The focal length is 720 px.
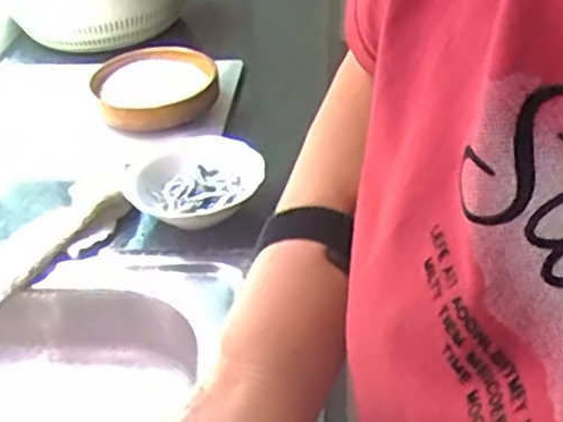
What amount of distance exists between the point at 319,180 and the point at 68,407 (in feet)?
1.457

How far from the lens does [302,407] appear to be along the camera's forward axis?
0.325 metres

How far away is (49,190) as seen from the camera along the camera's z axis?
829mm

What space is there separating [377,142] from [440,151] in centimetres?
5.2

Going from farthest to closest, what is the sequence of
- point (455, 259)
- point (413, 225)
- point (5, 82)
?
1. point (5, 82)
2. point (413, 225)
3. point (455, 259)

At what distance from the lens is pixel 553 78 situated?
0.615ft

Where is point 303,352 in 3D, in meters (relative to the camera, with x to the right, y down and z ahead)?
(0.010, 0.064, 0.328)

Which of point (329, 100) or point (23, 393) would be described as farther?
point (23, 393)

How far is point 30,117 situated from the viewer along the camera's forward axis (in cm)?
107.8

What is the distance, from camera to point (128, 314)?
690 millimetres

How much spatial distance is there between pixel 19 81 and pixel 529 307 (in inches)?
38.67

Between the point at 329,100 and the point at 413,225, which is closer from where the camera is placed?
the point at 413,225

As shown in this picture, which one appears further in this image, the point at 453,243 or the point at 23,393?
the point at 23,393

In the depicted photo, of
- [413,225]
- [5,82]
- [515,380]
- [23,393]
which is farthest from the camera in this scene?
[5,82]

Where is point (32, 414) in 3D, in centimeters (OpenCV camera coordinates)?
(-23.7, 19.4, 68.6)

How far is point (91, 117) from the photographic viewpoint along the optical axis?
1.160 m

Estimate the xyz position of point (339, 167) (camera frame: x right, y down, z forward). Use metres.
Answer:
(0.030, -0.022, 0.365)

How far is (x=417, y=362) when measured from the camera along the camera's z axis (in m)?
0.230

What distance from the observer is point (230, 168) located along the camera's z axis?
0.754 m

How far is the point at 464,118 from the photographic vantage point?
22.8 centimetres

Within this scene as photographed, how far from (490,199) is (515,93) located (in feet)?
0.098

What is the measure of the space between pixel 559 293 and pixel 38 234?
0.616m

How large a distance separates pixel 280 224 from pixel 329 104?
0.249 ft
